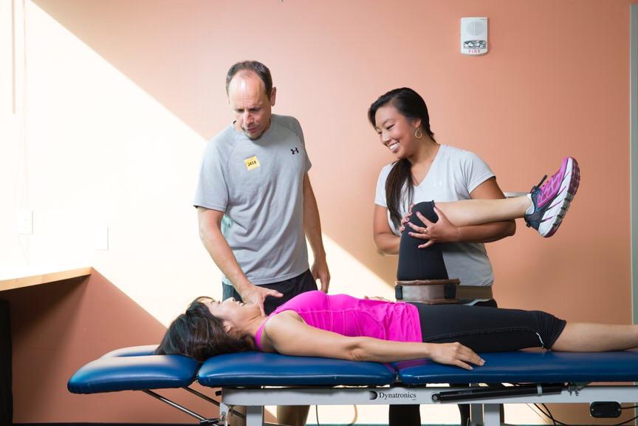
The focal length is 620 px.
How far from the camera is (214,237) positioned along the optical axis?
210 cm

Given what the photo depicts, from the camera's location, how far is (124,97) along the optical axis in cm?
303

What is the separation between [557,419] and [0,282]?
8.16 ft

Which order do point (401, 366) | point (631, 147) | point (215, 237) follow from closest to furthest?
point (401, 366) → point (215, 237) → point (631, 147)

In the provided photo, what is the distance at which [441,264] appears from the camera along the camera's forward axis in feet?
6.75

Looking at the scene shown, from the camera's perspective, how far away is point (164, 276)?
3.00m

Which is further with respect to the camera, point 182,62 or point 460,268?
point 182,62

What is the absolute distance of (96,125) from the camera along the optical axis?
304 cm

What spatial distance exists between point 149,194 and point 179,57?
0.69m

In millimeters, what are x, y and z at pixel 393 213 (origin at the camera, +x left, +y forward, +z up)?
(-276, 2307, -1)

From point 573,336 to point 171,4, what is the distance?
92.4 inches

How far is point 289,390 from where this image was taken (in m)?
1.59

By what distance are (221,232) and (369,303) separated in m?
0.60

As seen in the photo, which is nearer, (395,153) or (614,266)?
(395,153)

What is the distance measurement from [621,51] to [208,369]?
248 cm

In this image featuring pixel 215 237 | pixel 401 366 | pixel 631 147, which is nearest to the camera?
pixel 401 366

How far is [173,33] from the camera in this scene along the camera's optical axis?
119 inches

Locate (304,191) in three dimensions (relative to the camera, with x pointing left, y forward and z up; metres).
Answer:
(0.06, 2.45, 0.09)

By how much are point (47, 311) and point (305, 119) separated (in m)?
1.57

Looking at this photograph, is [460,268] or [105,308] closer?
[460,268]

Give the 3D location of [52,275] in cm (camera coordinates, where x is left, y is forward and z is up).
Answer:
(112, 262, -26)

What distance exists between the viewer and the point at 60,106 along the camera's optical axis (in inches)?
120

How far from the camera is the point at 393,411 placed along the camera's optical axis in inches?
85.1
